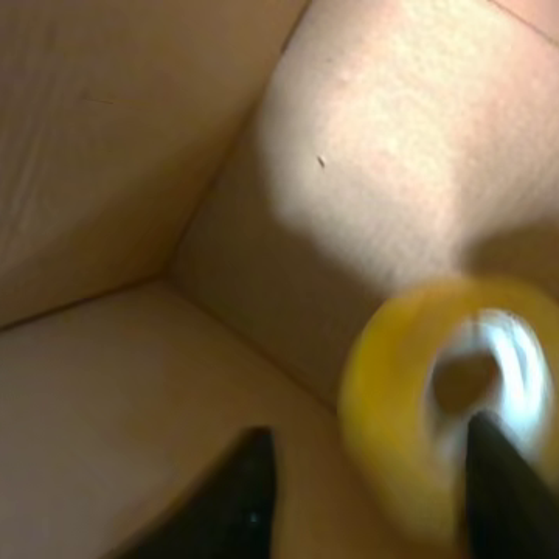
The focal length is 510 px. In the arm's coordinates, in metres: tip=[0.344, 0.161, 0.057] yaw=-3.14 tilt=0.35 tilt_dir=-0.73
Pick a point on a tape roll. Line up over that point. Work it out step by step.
Tape roll: at (466, 347)
Going straight down, the gripper lands at: (396, 381)
Offset right in the picture: about 0.017 m
Offset up in the picture: about 0.006 m
Picture right, in the arm's axes = (cos(yaw), sin(yaw)) = (cos(-3.14), sin(-3.14)) = (-1.000, -0.002)
Picture up, in the arm's axes = (-sin(yaw), cos(yaw)) = (0.002, -1.000)
Move = offset right * picture right + offset up * picture up = 0.017 * (-1.000, -0.002) + 0.006 * (0.002, -1.000) = (-0.017, -0.006) m
Goal = tip + move = (0.344, 0.161) + (-0.017, -0.006) = (0.327, 0.155) m
Distance to move = sqrt((-0.017)^2 + (-0.006)^2) = 0.018 m
Lined up before the move (within 0.02 m)? 0.018 < 0.02, so yes
